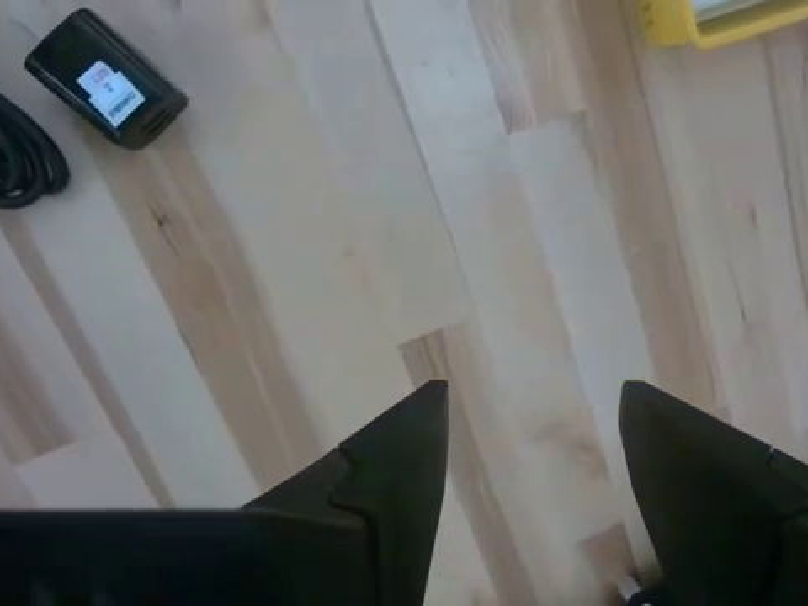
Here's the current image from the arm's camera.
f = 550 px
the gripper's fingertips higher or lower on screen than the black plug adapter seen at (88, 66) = lower
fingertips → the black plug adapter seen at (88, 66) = 20.6 centimeters
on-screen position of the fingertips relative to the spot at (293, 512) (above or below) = above
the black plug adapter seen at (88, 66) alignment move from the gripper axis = left 15.5 centimeters, up 6.9 centimeters
